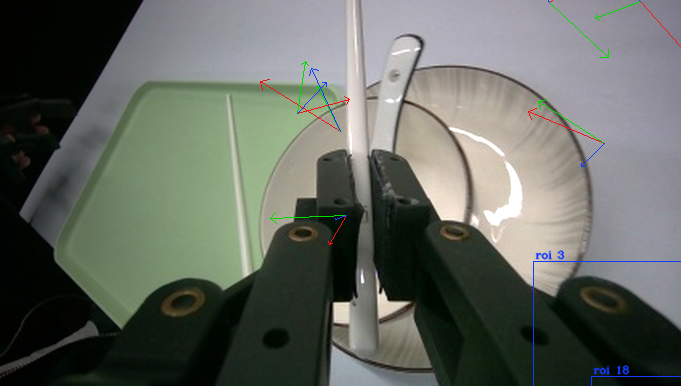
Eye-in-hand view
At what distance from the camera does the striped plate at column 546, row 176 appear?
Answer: approx. 186 mm
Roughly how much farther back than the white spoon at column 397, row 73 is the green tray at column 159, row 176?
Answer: approx. 232 mm
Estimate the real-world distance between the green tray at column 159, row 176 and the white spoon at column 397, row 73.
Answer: approx. 333 mm
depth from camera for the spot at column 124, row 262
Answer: approx. 380 mm
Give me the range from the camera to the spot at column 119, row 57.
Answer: approx. 618 mm
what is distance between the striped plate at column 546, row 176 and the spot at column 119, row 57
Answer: approx. 703 mm
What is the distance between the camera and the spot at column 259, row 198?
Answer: approx. 304 mm
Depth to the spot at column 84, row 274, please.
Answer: approx. 410 mm
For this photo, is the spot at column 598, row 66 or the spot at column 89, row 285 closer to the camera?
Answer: the spot at column 598, row 66
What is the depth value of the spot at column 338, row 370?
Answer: approx. 215 mm
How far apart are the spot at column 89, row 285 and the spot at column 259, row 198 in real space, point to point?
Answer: approx. 248 mm
